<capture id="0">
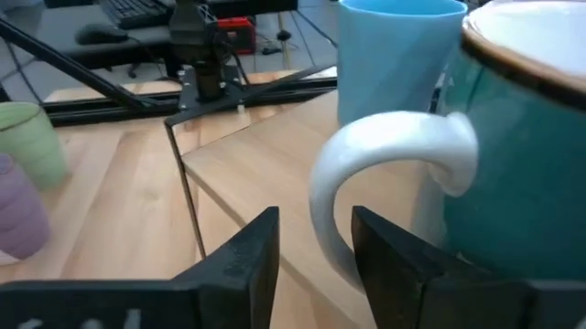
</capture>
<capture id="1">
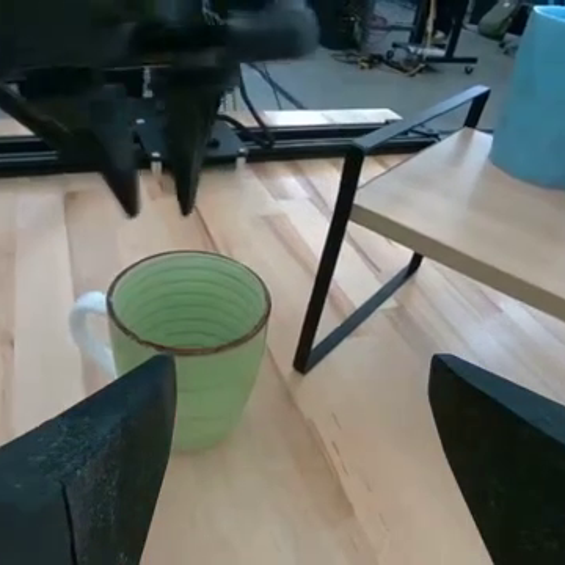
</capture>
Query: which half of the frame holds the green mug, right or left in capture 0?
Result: Left.
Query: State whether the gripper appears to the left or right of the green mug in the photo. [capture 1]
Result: Right.
